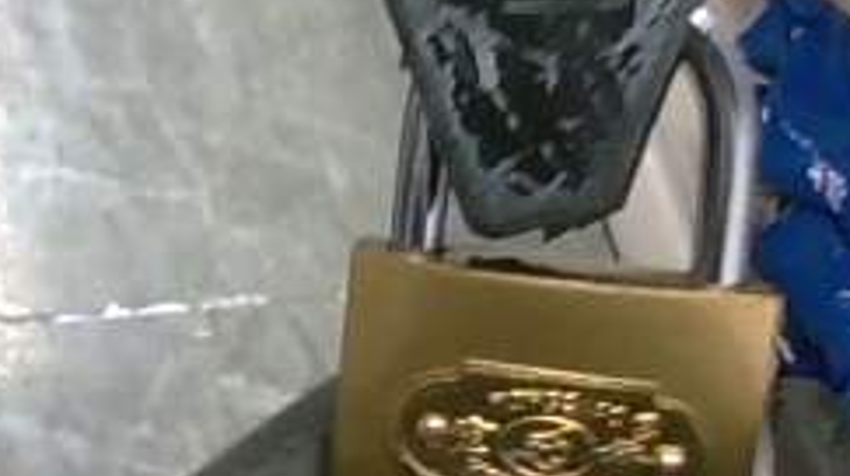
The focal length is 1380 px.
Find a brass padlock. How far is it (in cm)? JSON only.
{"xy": [550, 428], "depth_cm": 11.5}
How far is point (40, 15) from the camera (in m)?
0.388
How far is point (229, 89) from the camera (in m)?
0.411
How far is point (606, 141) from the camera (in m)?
0.111
